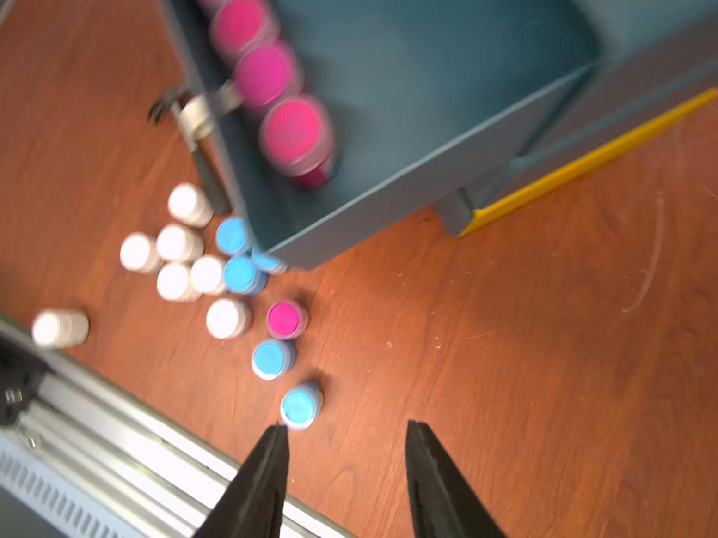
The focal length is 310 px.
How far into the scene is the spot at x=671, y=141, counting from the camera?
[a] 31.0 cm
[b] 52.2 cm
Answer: a
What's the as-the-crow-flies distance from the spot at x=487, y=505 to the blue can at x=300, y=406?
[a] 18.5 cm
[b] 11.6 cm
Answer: a
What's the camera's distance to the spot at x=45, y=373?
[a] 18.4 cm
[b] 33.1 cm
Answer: b
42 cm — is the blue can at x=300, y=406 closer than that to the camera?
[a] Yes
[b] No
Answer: a
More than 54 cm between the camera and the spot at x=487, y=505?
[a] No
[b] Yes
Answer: a
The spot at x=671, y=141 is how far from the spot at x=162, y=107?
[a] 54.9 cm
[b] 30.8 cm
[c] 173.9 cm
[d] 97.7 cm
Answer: a
